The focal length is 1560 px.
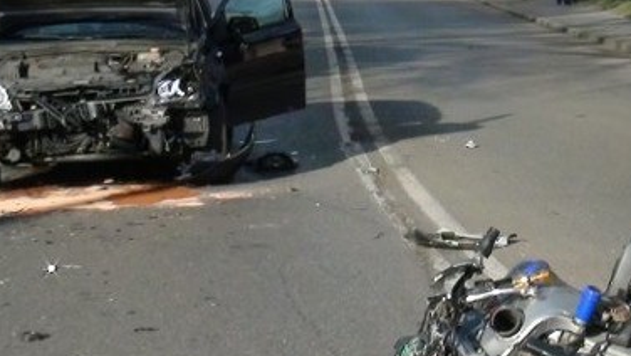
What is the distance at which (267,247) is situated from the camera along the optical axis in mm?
9061

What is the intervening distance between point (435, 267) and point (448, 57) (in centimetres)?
1596

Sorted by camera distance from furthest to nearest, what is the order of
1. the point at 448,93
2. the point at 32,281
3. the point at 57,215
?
the point at 448,93 > the point at 57,215 > the point at 32,281

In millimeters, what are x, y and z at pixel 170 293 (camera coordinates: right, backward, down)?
(-720, -7888, 572)

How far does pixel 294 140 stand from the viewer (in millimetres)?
14135

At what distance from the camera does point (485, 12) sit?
40.1 m

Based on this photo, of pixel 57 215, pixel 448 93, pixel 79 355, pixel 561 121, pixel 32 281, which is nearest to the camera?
pixel 79 355

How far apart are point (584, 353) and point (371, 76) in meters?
16.3

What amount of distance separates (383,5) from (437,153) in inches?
1125

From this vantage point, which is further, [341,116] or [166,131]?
[341,116]

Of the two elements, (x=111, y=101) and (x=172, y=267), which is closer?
(x=172, y=267)

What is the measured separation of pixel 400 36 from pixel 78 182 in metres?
17.9

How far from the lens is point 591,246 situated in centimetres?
878

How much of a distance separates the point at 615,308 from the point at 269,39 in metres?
7.84

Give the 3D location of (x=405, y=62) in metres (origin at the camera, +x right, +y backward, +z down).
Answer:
(1.32, -22.89, -1.69)

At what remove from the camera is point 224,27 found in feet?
39.1

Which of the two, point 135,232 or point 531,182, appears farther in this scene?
point 531,182

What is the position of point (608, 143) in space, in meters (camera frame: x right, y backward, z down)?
(2.57, -13.59, -0.30)

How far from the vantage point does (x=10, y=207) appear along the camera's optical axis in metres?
10.7

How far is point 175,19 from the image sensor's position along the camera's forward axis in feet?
39.2

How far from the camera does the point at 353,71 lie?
21393mm

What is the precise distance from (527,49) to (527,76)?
5.56 meters

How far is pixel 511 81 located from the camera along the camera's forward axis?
20.0m
